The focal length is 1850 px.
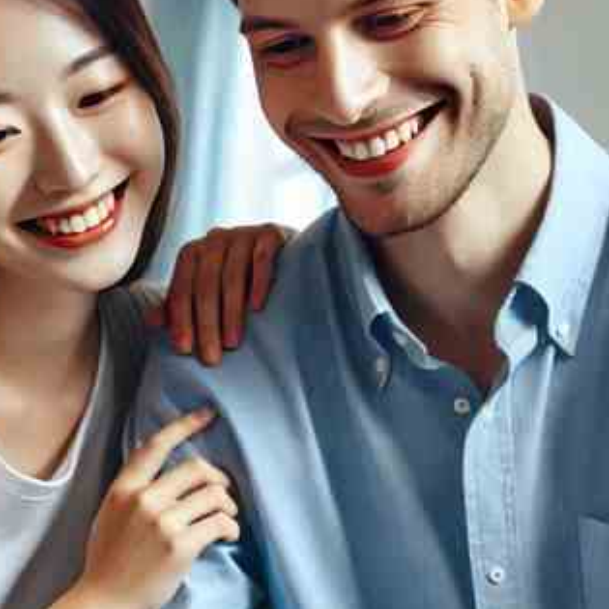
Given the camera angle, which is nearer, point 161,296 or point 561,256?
point 561,256

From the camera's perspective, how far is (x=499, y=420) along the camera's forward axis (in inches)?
57.5

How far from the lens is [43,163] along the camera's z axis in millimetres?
1572

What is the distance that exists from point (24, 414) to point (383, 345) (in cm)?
35

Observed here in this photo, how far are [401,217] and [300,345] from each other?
17 centimetres

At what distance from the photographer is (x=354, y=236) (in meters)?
1.59

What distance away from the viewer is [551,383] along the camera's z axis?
4.83ft

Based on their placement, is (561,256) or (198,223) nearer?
(561,256)

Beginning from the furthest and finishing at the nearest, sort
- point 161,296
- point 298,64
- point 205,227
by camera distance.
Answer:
point 205,227 > point 161,296 > point 298,64

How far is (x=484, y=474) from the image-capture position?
4.75ft

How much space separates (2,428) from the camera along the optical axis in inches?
65.3

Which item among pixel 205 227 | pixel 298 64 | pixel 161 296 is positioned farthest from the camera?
pixel 205 227

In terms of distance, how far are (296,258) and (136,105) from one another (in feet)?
0.65

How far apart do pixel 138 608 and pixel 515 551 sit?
1.00ft

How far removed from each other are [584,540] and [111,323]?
53 centimetres

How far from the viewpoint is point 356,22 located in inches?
56.6

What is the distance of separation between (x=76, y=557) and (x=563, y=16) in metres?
2.51

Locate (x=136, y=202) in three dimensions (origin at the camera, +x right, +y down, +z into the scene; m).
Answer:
(-0.15, -0.09, 1.65)

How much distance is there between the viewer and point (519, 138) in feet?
5.11

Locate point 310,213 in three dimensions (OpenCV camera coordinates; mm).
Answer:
(15, -228, 4641)

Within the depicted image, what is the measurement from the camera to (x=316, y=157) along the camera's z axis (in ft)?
4.93

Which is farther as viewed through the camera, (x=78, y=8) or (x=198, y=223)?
(x=198, y=223)

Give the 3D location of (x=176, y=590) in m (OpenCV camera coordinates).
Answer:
(-0.10, 0.23, 1.50)
